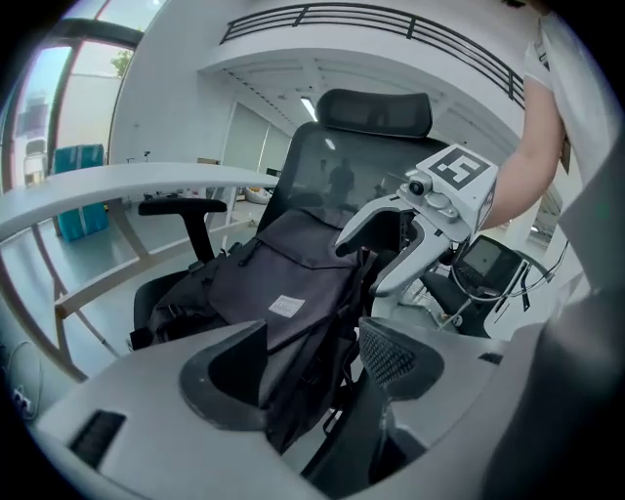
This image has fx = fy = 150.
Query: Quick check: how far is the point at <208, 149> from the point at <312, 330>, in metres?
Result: 3.542
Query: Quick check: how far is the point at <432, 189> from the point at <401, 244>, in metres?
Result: 0.078
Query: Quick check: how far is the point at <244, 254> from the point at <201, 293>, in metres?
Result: 0.115
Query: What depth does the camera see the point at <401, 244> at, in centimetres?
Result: 17.7
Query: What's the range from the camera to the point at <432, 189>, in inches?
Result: 5.4
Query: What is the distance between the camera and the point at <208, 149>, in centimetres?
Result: 221.0
